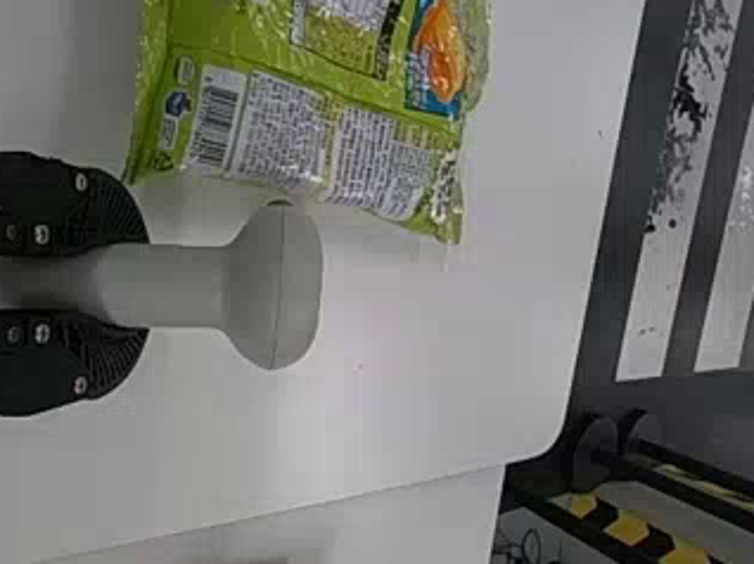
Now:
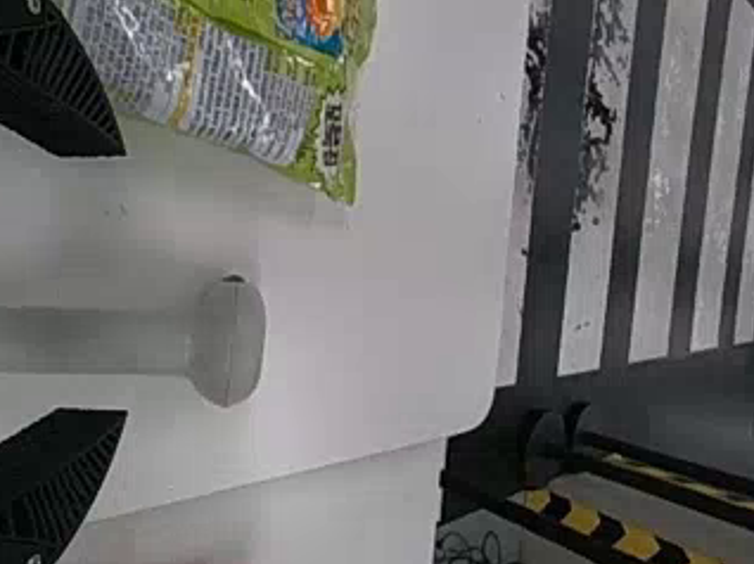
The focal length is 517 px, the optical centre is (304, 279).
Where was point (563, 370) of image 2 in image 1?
[621, 376]
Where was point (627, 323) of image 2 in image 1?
[696, 331]
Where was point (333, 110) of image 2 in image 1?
[449, 165]
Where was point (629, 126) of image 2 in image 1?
[721, 123]
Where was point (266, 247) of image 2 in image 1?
[371, 287]
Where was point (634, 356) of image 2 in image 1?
[701, 365]
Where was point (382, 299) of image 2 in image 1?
[470, 333]
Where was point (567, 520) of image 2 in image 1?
[612, 528]
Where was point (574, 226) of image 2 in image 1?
[649, 227]
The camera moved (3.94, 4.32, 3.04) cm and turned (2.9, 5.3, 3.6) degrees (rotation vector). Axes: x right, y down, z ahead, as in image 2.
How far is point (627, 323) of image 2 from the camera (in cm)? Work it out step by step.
In image 1: (696, 331)
Lens distortion: small
With the camera's turn undone = (696, 331) rotated by (-2.9, -5.3, -3.6) degrees = (630, 332)
Parallax in y = 332 - 323 = 9 px, too small to triangulate
Estimated depth ≈ 256.0 cm
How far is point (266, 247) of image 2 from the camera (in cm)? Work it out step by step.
In image 1: (371, 287)
Lens distortion: small
With the camera's turn undone = (371, 287) rotated by (-2.9, -5.3, -3.6) degrees = (324, 310)
Parallax in y = 310 - 247 = 63 px
Pixels from centre = 310 - 279 = 31 px
Depth = (focal length × move down - pixels from centre × move ahead) / parallax = (517 × 4.32 - 31 × 3.04) / 63 = (2233.44 - 94.24) / 63 = 2139.2 / 63 = 34.0 cm
